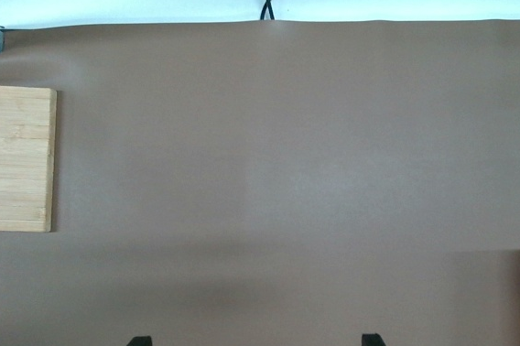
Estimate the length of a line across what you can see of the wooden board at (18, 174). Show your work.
Physical size ≈ 23.5 cm
Endpoints: (17, 230), (22, 87)
Apparent size = √((22 - 17)² + (230 - 87)²) = 143 px
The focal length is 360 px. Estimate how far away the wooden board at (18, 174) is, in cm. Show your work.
Distance = focal length × physical size / apparent size = 360 × 23.5 / 143 = 59.2 cm
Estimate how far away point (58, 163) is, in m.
0.591
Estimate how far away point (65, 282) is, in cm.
58.7
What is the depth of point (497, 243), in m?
0.591
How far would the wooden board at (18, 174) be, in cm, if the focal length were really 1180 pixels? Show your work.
Distance = focal length × physical size / apparent size = 1180 × 23.5 / 143 = 193.9 cm
